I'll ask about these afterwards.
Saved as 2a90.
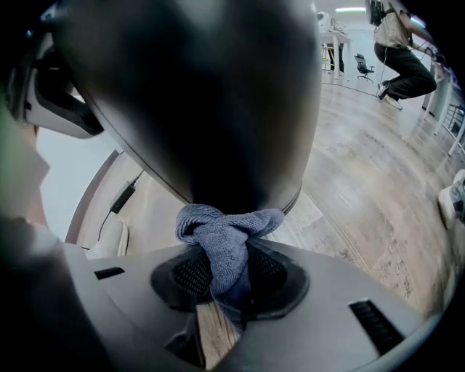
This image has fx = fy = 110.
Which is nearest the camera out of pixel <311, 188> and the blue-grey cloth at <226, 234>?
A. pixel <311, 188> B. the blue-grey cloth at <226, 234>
B.
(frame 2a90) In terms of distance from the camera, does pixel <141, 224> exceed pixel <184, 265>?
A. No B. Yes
B.
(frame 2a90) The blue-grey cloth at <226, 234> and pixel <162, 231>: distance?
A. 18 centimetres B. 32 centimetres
A.
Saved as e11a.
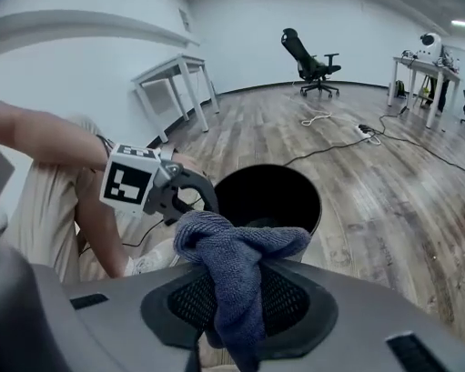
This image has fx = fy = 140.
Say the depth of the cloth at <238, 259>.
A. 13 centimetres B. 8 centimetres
B.
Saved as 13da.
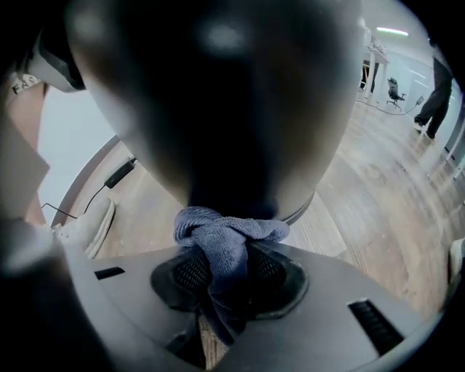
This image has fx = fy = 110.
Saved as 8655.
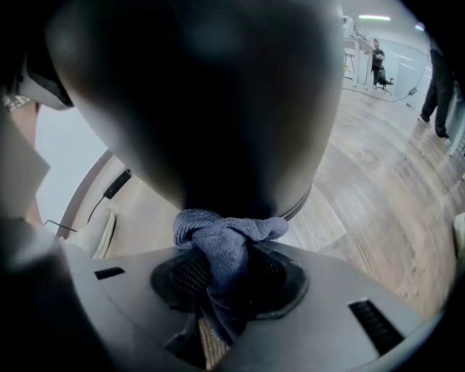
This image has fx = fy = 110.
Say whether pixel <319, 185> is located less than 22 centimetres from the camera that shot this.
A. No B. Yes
B.
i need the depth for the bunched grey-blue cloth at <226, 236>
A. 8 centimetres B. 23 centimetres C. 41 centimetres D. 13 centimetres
A.
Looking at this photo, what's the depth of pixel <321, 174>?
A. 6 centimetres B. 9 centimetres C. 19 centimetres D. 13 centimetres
D.
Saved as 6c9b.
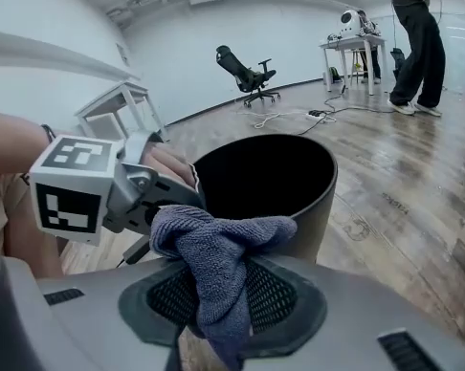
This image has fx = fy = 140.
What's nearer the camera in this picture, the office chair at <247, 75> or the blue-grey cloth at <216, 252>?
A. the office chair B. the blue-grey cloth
B.
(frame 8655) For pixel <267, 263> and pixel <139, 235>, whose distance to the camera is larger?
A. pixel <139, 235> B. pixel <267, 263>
A.
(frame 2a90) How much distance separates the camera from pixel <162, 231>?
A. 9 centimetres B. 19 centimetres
B.
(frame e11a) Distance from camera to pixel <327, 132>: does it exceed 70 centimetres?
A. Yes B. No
A.
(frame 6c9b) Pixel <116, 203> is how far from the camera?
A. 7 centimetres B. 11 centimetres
B.
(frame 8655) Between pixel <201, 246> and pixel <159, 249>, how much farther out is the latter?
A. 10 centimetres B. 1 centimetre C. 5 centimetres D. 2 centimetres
C.
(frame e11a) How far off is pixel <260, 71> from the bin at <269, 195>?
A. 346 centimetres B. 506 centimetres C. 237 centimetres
A.
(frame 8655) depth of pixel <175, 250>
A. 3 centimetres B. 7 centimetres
B.
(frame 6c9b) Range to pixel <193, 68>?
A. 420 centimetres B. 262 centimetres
B.
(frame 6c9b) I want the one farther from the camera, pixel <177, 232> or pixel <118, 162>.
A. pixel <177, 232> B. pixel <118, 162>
B.
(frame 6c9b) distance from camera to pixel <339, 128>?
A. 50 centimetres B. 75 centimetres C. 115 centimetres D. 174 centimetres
B.
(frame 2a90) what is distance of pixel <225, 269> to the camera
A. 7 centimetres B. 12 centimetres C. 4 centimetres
A.
